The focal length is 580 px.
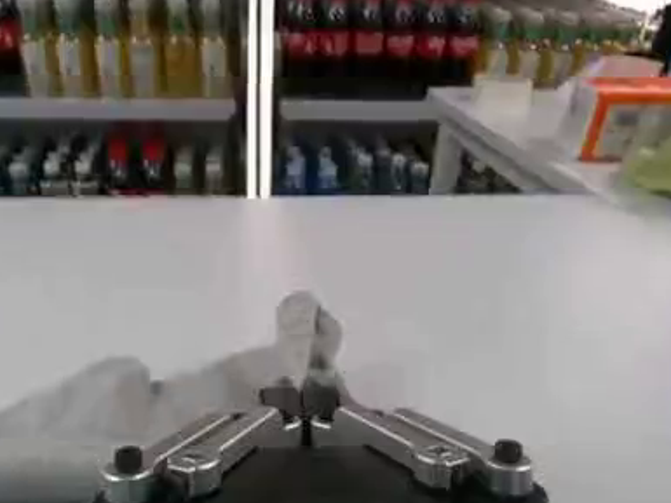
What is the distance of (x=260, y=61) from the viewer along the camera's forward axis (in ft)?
3.580

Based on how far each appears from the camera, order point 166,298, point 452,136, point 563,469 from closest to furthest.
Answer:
point 563,469 < point 166,298 < point 452,136

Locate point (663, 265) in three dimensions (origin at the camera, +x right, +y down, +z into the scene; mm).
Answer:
(264, 12, 489)

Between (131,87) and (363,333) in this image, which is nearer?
(363,333)

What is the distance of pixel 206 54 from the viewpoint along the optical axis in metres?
1.193

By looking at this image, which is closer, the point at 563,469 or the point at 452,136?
the point at 563,469

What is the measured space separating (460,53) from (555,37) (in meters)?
0.219

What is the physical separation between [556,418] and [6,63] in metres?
1.241

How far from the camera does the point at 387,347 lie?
1.152 ft

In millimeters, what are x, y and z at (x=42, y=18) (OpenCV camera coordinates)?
(-592, -472, 1132)

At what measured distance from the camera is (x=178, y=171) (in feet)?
4.201

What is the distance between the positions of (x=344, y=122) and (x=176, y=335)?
1231mm

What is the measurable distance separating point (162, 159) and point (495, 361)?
1.092 metres

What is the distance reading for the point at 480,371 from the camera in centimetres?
33.6

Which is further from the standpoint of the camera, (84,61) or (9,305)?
(84,61)

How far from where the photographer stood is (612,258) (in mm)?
491

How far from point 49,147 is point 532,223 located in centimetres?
121.6

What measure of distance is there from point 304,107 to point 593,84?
655mm

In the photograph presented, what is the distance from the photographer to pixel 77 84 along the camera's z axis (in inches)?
46.13

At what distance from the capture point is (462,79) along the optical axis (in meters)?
1.326

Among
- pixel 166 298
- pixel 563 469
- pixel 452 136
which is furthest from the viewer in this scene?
pixel 452 136

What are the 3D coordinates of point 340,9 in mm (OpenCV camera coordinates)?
(8, -502, 1224)

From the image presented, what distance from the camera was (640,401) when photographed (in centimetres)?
32.5
